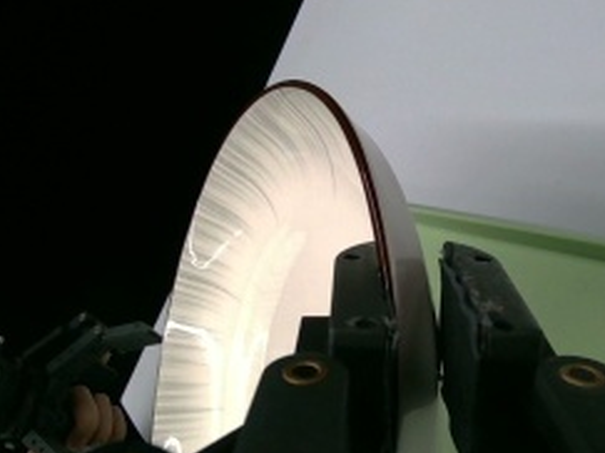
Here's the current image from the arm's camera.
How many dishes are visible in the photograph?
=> There is one dish visible.
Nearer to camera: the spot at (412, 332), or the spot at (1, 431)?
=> the spot at (412, 332)
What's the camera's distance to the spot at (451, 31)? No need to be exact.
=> 380 millimeters
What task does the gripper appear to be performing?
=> Gripping a dish by its rim
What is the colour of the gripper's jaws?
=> Black
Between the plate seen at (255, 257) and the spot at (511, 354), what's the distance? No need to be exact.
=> 136 millimeters
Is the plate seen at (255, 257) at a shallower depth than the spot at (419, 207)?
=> yes
